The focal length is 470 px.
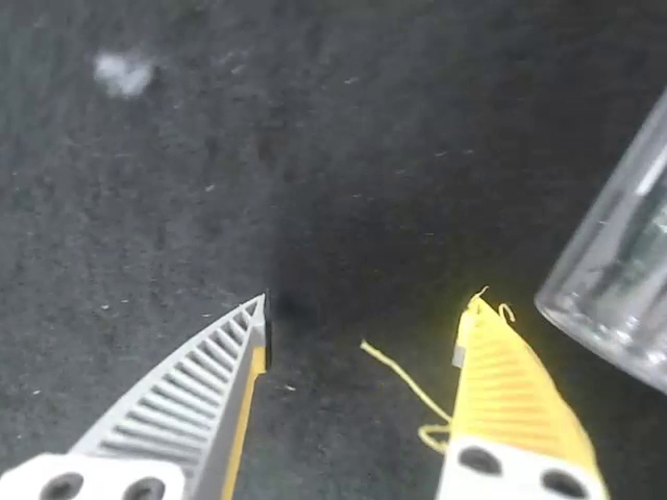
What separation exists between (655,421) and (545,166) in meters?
0.081

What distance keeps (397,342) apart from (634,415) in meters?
0.070

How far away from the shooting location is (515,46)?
114 millimetres

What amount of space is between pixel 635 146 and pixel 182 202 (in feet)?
0.378

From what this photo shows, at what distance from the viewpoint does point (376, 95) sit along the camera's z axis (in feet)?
0.386

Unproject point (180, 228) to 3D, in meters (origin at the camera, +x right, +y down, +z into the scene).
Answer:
(-0.038, -0.004, 0.127)

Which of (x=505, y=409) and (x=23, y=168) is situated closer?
(x=505, y=409)

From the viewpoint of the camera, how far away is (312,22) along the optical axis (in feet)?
0.376

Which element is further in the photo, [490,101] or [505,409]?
[490,101]

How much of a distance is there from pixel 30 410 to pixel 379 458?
0.345 feet

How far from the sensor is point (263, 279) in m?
0.130

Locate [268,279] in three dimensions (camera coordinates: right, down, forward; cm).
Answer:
(-1.4, 1.0, 12.9)

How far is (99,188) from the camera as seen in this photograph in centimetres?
12.6

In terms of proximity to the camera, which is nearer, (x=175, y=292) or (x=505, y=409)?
(x=505, y=409)

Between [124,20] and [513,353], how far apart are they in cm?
12.0

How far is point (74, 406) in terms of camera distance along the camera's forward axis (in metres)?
0.141

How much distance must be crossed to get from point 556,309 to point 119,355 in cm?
12.2

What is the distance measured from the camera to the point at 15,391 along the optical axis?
0.141 m

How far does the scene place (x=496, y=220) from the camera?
12.3 cm

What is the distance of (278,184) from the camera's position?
12.4 cm

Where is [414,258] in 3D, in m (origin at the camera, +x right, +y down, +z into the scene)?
(0.025, 0.004, 0.126)
